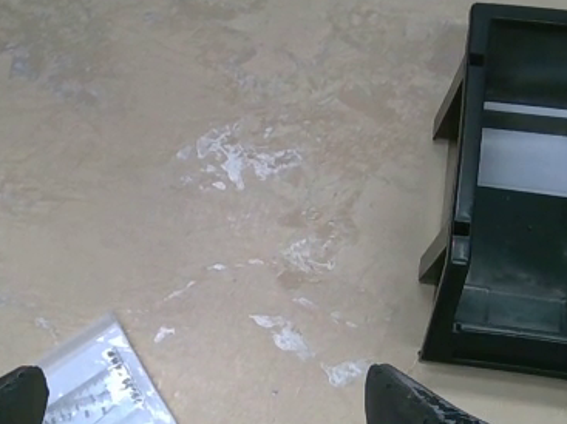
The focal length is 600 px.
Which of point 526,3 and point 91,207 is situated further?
point 526,3

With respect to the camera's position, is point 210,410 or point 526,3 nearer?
point 210,410

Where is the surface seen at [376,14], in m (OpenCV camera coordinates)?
(0.060, -0.130, 0.419)

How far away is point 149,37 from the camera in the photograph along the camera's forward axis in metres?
0.419

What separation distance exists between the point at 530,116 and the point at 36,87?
0.320 metres

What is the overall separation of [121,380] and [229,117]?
17.8cm

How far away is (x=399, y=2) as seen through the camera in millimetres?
422

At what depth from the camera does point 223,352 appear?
1.121 feet

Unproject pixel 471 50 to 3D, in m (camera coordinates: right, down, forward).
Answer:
(0.093, -0.080, 0.316)

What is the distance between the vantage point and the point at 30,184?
0.382 meters

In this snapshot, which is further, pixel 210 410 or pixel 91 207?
pixel 91 207

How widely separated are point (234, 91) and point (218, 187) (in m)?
0.068

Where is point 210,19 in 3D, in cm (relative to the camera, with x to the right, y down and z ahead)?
(-5.0, -13.1, 42.2)

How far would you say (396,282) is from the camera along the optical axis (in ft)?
1.162

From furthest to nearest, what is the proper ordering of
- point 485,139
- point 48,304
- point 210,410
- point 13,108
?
point 13,108 → point 485,139 → point 48,304 → point 210,410

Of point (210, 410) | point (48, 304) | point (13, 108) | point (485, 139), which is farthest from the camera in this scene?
point (13, 108)

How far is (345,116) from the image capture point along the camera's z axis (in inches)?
15.48

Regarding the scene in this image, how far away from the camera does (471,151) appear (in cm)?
29.6

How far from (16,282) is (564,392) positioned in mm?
326

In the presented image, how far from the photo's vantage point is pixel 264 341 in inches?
13.52

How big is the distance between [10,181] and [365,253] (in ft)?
0.763

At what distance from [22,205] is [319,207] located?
18.9 cm

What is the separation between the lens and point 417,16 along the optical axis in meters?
0.418
